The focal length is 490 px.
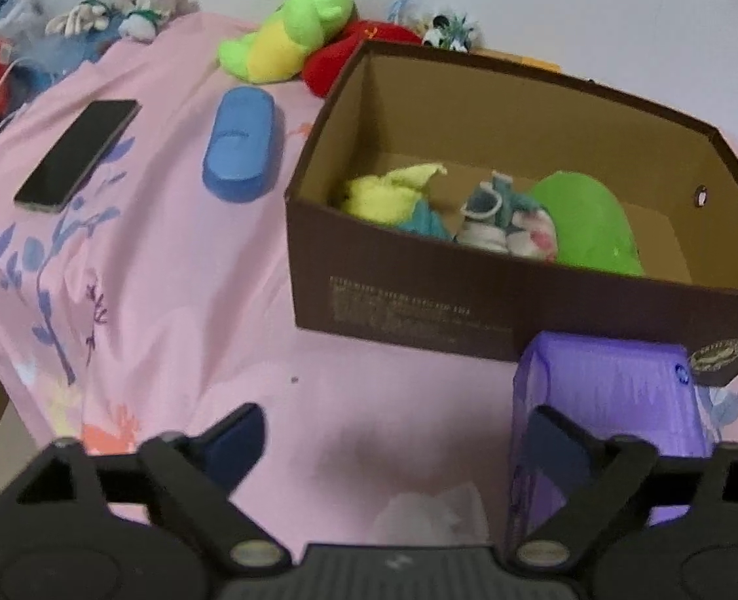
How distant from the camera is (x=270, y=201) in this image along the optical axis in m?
0.411

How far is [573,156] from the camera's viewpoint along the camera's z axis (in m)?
0.399

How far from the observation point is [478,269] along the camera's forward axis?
0.226 meters

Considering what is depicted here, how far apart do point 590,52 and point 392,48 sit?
1.206ft

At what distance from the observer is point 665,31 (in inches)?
19.07

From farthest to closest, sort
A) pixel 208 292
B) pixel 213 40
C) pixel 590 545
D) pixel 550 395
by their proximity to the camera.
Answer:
1. pixel 213 40
2. pixel 208 292
3. pixel 550 395
4. pixel 590 545

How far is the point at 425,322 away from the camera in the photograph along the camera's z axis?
10.87 inches

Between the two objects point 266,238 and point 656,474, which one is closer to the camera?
point 656,474

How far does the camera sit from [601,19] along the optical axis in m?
0.508

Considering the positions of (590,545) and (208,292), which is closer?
(590,545)

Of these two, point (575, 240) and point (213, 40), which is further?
point (213, 40)

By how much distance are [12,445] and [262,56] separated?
114.6 cm

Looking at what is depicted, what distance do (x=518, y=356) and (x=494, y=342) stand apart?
0.021m

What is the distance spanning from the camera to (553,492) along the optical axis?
19.5 centimetres

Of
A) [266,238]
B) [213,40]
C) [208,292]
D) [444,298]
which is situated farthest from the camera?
[213,40]

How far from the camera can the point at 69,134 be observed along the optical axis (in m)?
0.445

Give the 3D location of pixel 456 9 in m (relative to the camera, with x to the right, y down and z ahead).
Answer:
(0.102, -0.354, 0.513)

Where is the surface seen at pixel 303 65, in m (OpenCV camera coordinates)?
(-0.078, -0.266, 0.509)

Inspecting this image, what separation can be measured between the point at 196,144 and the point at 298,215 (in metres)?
0.273

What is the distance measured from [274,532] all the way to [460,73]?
35.2 cm

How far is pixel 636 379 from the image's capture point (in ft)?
0.760

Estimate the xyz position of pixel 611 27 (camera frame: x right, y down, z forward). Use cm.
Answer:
(31.2, -35.9, 51.0)

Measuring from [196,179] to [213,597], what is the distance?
1.353 feet
